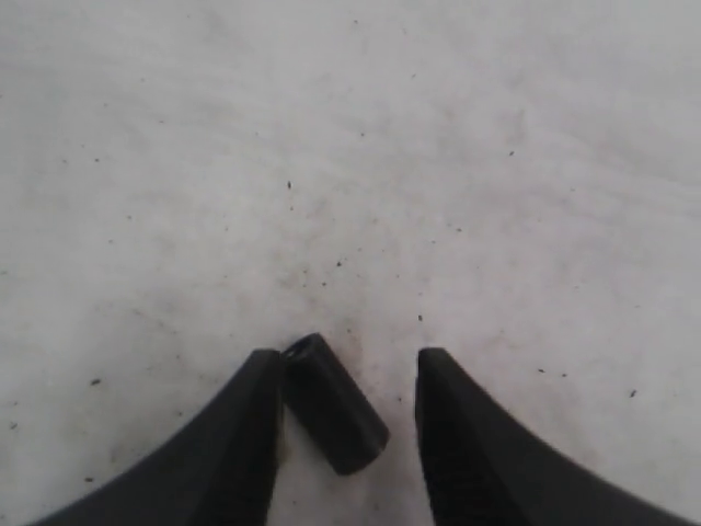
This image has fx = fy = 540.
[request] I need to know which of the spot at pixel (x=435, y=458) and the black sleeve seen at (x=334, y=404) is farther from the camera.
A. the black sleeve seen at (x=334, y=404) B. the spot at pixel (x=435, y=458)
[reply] A. the black sleeve seen at (x=334, y=404)
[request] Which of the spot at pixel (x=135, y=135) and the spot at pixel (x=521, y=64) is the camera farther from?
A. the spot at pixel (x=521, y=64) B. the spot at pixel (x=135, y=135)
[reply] A. the spot at pixel (x=521, y=64)
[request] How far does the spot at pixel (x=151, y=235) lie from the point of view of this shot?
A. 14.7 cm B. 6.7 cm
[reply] A. 14.7 cm
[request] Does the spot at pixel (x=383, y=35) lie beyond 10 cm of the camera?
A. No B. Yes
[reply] B. Yes
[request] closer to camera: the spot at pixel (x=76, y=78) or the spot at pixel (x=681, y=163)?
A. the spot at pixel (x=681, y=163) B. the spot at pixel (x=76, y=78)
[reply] B. the spot at pixel (x=76, y=78)
